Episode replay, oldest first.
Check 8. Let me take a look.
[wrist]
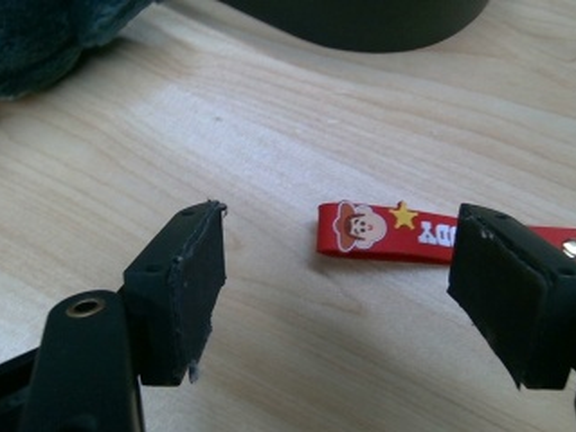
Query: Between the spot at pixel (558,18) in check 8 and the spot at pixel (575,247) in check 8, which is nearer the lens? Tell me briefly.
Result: The spot at pixel (575,247) in check 8 sits closer.
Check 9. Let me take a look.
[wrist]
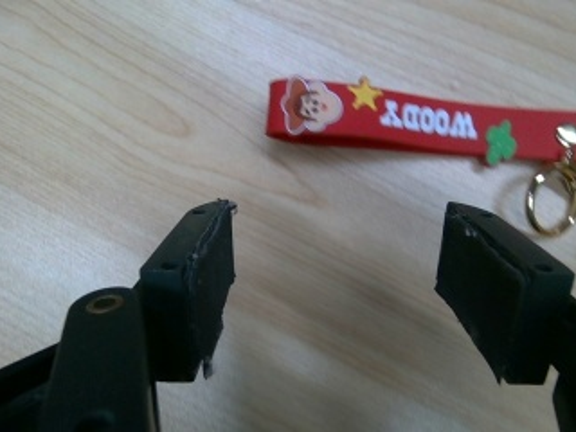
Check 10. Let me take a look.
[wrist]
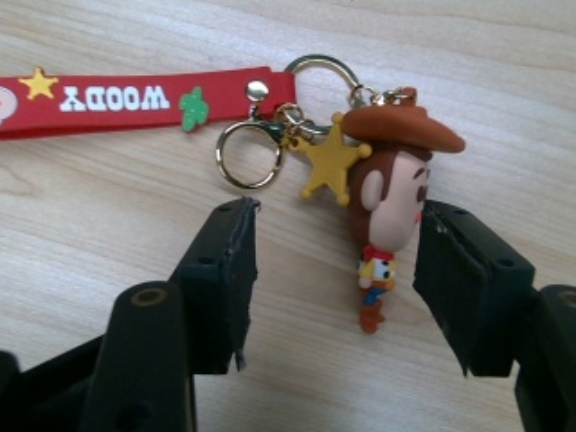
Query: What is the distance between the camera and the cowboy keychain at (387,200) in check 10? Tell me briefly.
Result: I'd say 11.2cm.
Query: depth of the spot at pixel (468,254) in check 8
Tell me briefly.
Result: I'd say 8.9cm.
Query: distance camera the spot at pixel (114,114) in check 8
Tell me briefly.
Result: 15.5cm or so.
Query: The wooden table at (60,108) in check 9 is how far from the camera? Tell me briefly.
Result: The camera is 13.4cm from the wooden table at (60,108) in check 9.
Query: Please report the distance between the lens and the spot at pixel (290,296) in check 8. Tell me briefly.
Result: Somewhere near 13.5cm.
